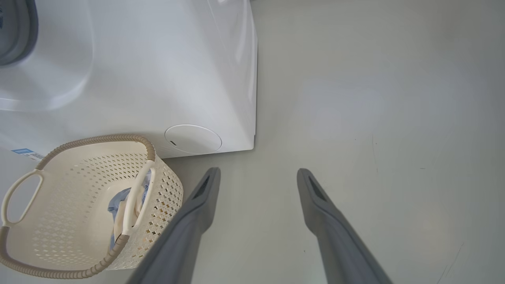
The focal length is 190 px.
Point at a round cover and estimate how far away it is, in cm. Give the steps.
Pixel: (193, 139)
Edges: (164, 133), (221, 145)
Size in pixels = √((221 − 164)² + (145 − 133)²) = 58 px
True size ≈ 10.7 cm
Depth = focal length × true size / size in pixels = 190 × 10.7 / 58 = 35.1 cm
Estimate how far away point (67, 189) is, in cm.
39.4
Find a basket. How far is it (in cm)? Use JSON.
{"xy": [70, 221], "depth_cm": 39.2}
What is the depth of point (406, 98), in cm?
39.2
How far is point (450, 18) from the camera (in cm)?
47.7
